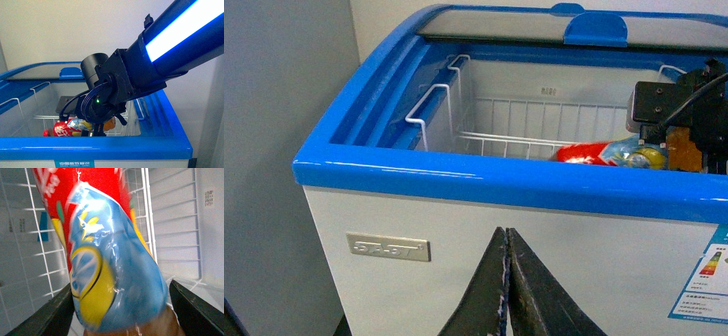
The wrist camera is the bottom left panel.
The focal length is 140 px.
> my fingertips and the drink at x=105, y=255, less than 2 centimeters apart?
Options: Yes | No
No
